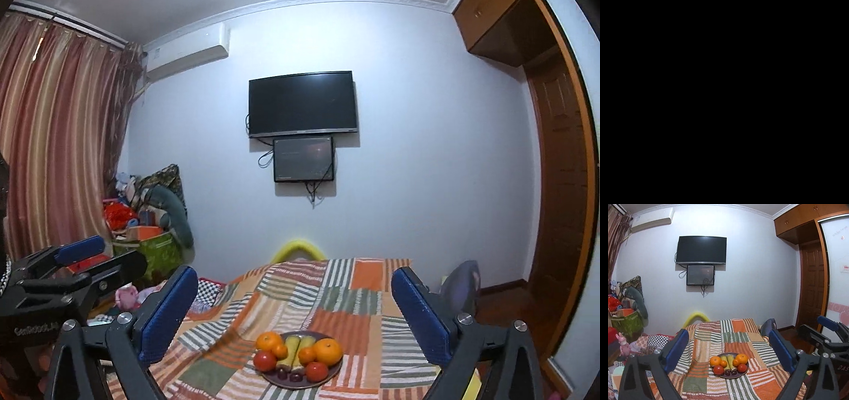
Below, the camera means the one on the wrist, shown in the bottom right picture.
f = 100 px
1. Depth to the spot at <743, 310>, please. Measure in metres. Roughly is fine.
1.72
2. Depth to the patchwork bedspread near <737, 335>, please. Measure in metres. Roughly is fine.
0.77
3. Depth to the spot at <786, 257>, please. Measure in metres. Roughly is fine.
1.80
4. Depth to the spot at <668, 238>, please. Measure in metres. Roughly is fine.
1.20
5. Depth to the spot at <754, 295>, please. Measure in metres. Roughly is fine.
1.73
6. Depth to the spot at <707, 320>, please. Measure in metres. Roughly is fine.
1.56
